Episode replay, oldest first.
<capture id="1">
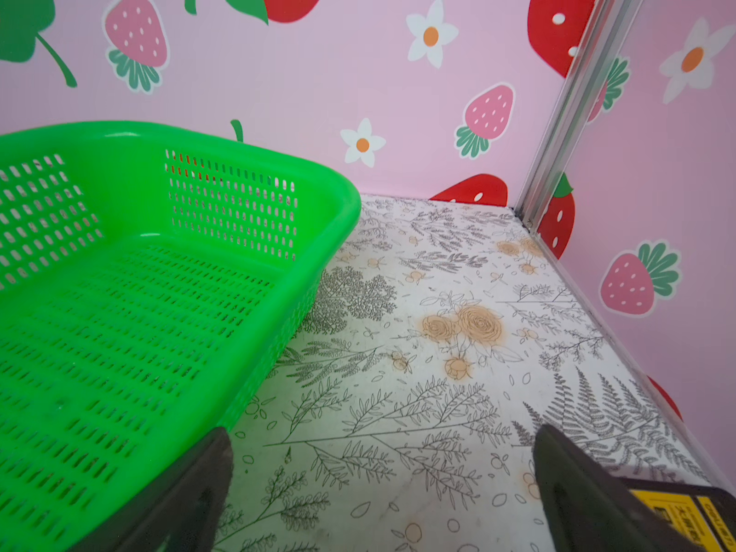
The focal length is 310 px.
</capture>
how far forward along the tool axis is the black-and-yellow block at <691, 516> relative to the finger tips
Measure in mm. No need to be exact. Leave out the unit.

26

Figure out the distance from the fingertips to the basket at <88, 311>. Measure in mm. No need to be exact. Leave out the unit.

265

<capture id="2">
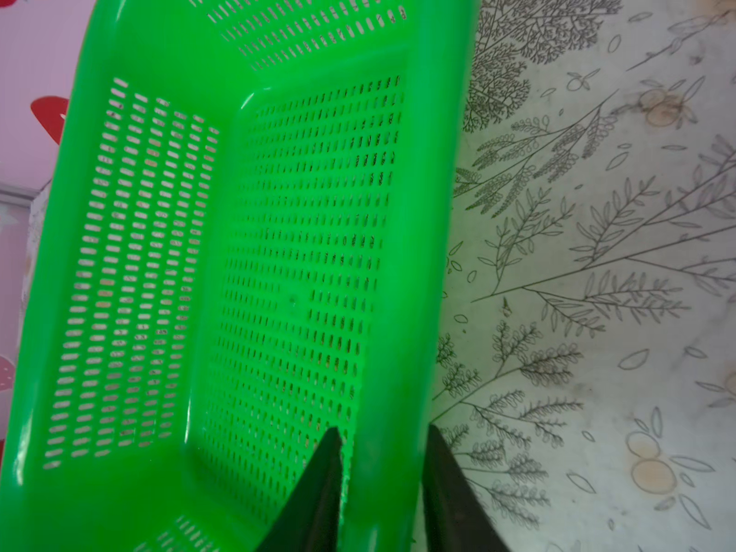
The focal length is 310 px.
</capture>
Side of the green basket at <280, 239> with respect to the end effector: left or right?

left

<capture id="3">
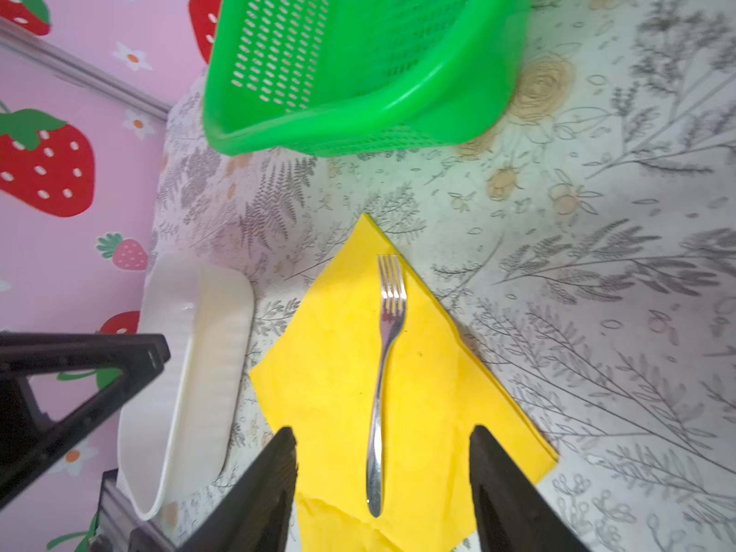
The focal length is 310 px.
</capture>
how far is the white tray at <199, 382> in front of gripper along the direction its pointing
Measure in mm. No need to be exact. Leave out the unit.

157

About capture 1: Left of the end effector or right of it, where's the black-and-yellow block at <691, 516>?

right

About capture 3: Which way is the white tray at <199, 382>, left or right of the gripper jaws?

left

